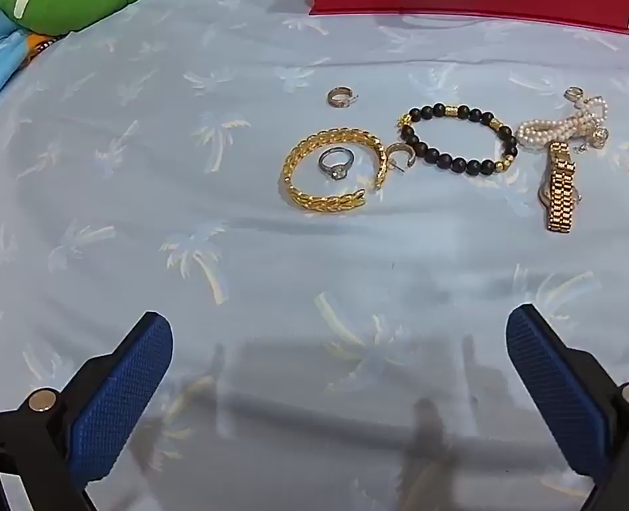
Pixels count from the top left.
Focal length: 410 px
Could you estimate how far point <472, 299> is from the camera? Use meters. -> About 0.171 m.
Estimate the camera's range to the gold watch near <560, 188>. Use meters. -> About 0.183 m.
If you measured from the camera, would point <626, 68> or point <357, 458> be closer? -> Point <357, 458>.
Can you measure point <207, 177> to the gold watch near <560, 188>? Use meters. -> About 0.202 m.
Between point <169, 26> and point <550, 351>, which is at greater depth? -> Point <169, 26>.
Is the separation between point <207, 177> and the camera under 0.16 m? -> No.
